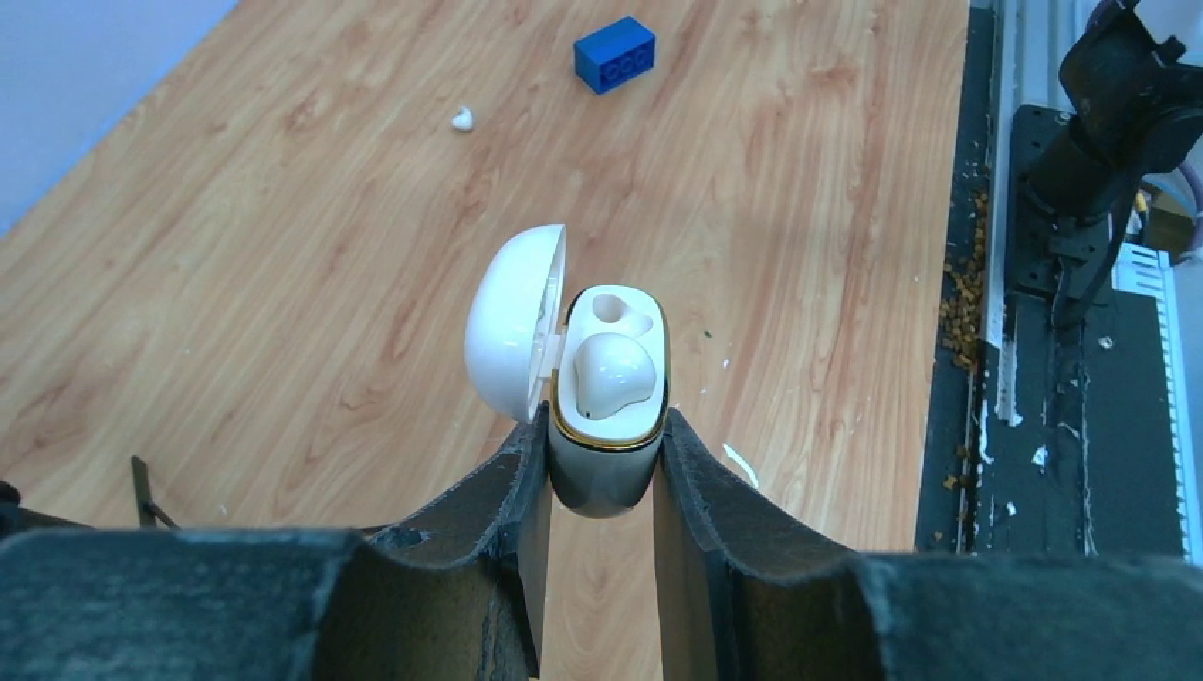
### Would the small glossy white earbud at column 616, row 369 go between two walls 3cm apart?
Yes

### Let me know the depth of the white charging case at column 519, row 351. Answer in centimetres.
10.2cm

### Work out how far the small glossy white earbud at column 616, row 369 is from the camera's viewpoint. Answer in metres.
0.110m

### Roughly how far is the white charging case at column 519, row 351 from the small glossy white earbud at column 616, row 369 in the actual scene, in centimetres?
1.8cm

